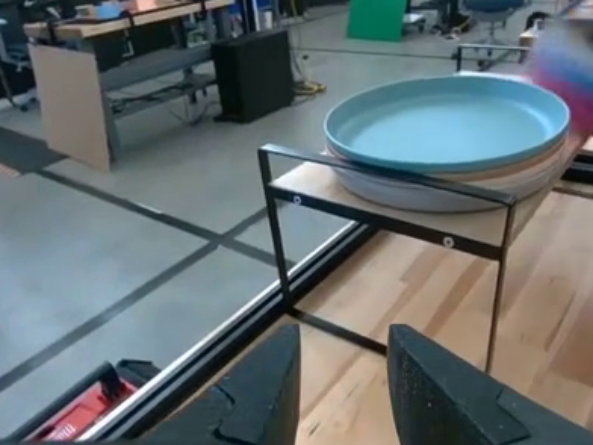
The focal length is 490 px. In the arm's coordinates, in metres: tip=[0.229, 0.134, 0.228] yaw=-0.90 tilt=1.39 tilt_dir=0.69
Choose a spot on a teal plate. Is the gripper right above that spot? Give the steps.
Teal plate: at (447, 124)
Where the gripper would land: below the image
Offset right in the image ≈ 0.105 m
Offset up in the image ≈ 0.332 m
Image right, in the arm's axes = (cos(yaw), sin(yaw)) = (cos(-0.90), sin(-0.90)) = (0.622, -0.783)
Image up, in the arm's axes = (-sin(yaw), cos(yaw)) = (0.783, 0.622)
Move = offset right · image right + offset up · image up = 0.105 · (0.622, -0.783) + 0.332 · (0.783, 0.622) = (0.325, 0.124) m
Target = tip + move = (0.229, 0.134) + (0.325, 0.124) = (0.554, 0.258) m
Distance to move = √(0.325² + 0.124²) = 0.348 m
Lined up (within 0.02 m)? 0.348 ≥ 0.02, so no
